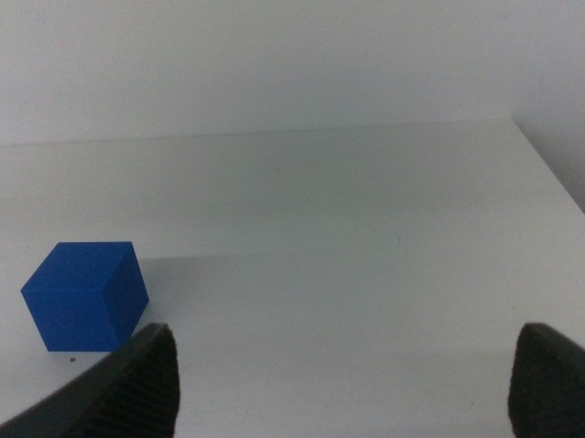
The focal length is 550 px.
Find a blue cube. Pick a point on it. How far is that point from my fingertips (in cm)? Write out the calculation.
Where the fingertips would meet: pixel (341, 370), depth ≈ 11.9 cm
Blue cube: pixel (85, 296), depth ≈ 31.7 cm
Ahead = object depth − fingertip depth = 31.7 − 11.9 = 19.8 cm
Right of the fingertips ≈ -13.4 cm
Down from the fingertips ≈ 1.1 cm
Straight-line distance = √(ahead² + right² + down²) = √(19.8² + (-13.4)² + 1.1²) = 23.9 cm
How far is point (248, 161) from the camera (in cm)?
57.1
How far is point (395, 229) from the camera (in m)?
0.444
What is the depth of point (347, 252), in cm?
42.1
